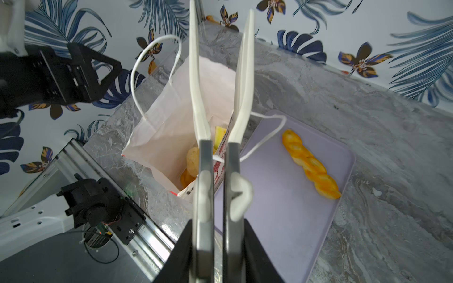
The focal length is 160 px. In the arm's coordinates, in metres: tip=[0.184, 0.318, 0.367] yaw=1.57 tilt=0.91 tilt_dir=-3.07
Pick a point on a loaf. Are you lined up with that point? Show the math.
Loaf: pixel (310, 164)
Where the gripper would land if lowered vertically: (228, 230)
Error right in the picture ~ 0.207 m
Error up in the picture ~ 0.132 m
Picture right, in the arm's axes = (cos(yaw), sin(yaw)) = (cos(1.57), sin(1.57)) = (0.001, 1.000)
Picture up, in the arm's axes = (-sin(yaw), cos(yaw)) = (-1.000, 0.001)
Move = error right * picture right + error up * picture up = 0.207 * (0.001, 1.000) + 0.132 * (-1.000, 0.001) = (-0.132, 0.207) m
Goal = tip + move = (0.184, 0.318) + (-0.132, 0.207) = (0.052, 0.525) m
Length of the move = sqrt((-0.132)**2 + 0.207**2) = 0.246 m
Lined up (within 0.02 m)? 0.246 >= 0.02, so no
